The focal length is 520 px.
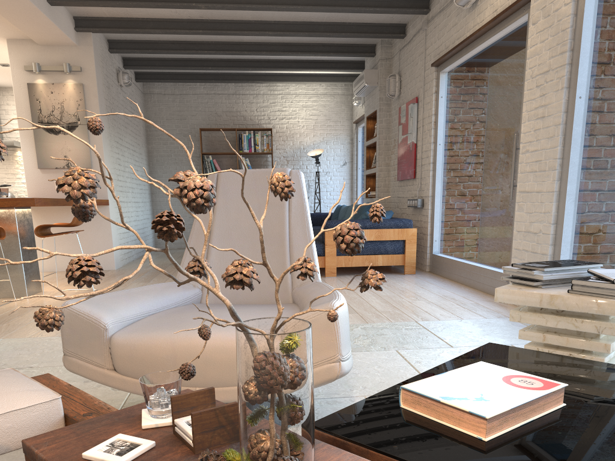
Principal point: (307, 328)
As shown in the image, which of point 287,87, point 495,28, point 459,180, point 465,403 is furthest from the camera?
point 287,87

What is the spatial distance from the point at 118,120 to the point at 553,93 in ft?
20.0

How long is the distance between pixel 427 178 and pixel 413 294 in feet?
6.60

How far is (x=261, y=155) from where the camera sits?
10.1 meters

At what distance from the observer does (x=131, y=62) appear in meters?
8.06

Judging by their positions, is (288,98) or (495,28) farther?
(288,98)

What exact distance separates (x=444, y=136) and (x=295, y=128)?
4.86m

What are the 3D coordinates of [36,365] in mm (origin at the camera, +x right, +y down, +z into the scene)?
(-1483, 204, 2864)

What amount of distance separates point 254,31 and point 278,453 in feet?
22.7

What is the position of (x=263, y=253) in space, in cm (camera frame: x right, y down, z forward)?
(-6, -10, 70)

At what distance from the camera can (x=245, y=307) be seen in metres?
2.14

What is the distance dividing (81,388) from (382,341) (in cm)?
172

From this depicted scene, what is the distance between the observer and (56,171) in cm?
669

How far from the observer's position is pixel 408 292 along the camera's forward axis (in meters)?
4.94

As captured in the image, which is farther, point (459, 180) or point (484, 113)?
point (459, 180)

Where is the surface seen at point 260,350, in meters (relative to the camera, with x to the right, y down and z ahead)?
(-0.07, 0.03, 0.75)

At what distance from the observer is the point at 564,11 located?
11.3 ft

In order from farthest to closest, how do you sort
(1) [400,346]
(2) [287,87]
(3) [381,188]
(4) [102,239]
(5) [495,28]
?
1. (2) [287,87]
2. (3) [381,188]
3. (4) [102,239]
4. (5) [495,28]
5. (1) [400,346]

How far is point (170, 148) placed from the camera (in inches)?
389

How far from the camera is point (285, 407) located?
2.52 ft

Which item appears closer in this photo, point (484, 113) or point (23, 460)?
point (23, 460)

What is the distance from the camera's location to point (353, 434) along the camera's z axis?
1155 millimetres

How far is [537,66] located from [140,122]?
7311mm
